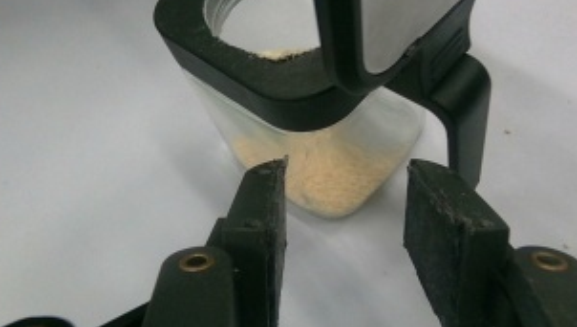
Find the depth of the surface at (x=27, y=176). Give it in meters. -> About 0.225 m.
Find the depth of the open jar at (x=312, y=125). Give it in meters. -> About 0.109 m.
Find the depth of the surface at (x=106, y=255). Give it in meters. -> About 0.190 m.
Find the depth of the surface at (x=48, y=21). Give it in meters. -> About 0.296 m.
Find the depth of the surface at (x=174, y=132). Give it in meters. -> About 0.217 m.
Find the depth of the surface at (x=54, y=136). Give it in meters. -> About 0.236 m.
